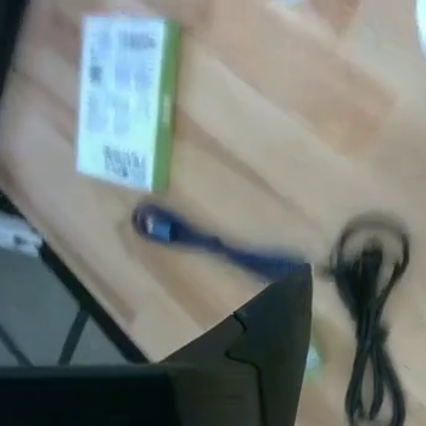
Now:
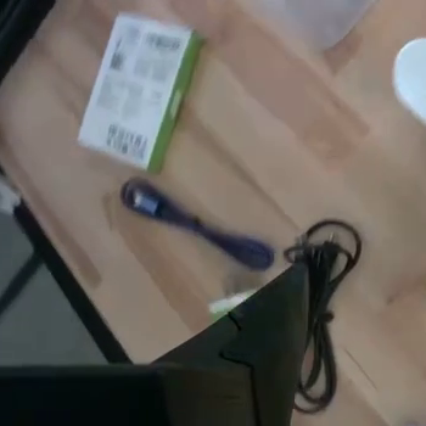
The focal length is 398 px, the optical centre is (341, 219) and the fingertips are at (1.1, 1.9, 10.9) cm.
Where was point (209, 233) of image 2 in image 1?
[234, 252]
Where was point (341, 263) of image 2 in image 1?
[387, 271]
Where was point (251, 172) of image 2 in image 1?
[264, 175]
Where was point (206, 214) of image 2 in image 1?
[224, 231]
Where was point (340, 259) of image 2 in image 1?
[385, 267]
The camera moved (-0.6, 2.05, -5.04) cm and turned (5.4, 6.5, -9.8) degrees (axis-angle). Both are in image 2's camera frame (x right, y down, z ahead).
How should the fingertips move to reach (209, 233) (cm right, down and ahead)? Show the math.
Match in image 1: (234, 252)
Lens distortion: small
Corrected for the turn = (234, 252) rotated by (-5.4, -6.5, 9.8) degrees = (175, 268)
Parallax in y = 268 - 233 = 35 px
Pixels from centre = 268 - 219 = 49 px
Depth = (focal length · move down - pixels from centre · move ahead) / parallax = (398 · 2.05 - 49 · (-5.04)) / 35 = (815.9 - (-246.96)) / 35 = 1062.86 / 35 = 30.4 cm
Right of the camera = (x - centre x) · depth / focal length = (209 - 341) · 30.4 / 398 = -10.1 cm
Down from the camera = (y - centre y) · depth / focal length = (233 - 219) · 30.4 / 398 = 1.1 cm
From the fingertips = (right, down, depth) - fingertips = (-10.1, 1.1, 30.4) - (1.1, 1.9, 10.9) = (-11.2, -0.8, 19.5) cm
Is that point where the fingertips would close? no
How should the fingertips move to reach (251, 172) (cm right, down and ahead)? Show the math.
Match in image 1: (264, 175)
Lens distortion: small
Corrected for the turn = (264, 175) rotated by (-5.4, -6.5, 9.8) degrees = (223, 195)
Parallax in x = 223 - 251 = -28 px
Pixels from centre = 223 - 341 = -118 px
Depth = (focal length · move right - pixels from centre · move ahead) / parallax = (398 · (-0.6) - (-118) · (-5.04)) / (-28) = (-238.8 - 594.72) / (-28) = -833.52 / (-28) = 29.8 cm
Right of the camera = (x - centre x) · depth / focal length = (251 - 341) · 29.8 / 398 = -6.7 cm
Down from the camera = (y - centre y) · depth / focal length = (172 - 219) · 29.8 / 398 = -3.5 cm
From the fingertips = (right, down, depth) - fingertips = (-6.7, -3.5, 29.8) - (1.1, 1.9, 10.9) = (-7.8, -5.4, 18.9) cm
Is that point where the fingertips would close? no
